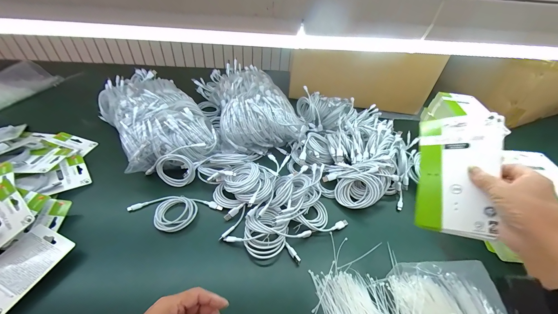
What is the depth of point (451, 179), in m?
0.365
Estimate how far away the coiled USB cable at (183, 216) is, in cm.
51.1
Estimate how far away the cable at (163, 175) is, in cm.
57.2
